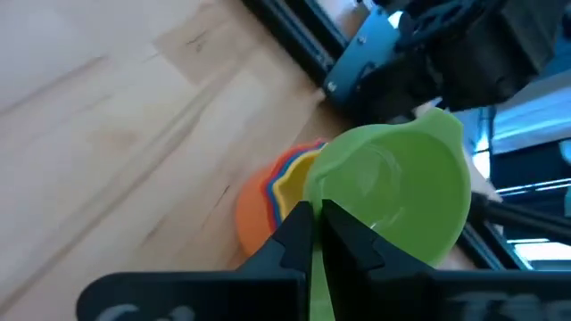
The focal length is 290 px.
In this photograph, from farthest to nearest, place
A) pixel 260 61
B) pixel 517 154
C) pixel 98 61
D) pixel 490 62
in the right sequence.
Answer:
pixel 517 154, pixel 260 61, pixel 490 62, pixel 98 61

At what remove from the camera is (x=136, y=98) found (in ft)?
0.621

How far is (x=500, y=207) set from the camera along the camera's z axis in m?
0.319

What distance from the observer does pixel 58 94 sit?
163 millimetres

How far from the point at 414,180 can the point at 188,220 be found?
0.137m

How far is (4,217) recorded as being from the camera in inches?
5.30

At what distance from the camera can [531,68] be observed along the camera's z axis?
22.0cm

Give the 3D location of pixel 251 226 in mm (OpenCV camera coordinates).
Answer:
(-23, 39, 184)

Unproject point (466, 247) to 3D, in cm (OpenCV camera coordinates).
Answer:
(23.9, 11.2, 38.4)

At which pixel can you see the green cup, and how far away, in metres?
(392, 193), 0.133 metres

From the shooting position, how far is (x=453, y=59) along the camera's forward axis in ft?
0.749

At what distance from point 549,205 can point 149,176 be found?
311.7 cm

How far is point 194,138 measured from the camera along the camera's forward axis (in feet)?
0.679

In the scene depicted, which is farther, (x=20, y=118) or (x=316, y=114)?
(x=316, y=114)

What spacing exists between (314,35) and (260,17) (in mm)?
69

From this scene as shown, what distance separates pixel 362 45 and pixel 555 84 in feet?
10.349

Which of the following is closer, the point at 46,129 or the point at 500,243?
the point at 46,129

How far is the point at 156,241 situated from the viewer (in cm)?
17.1
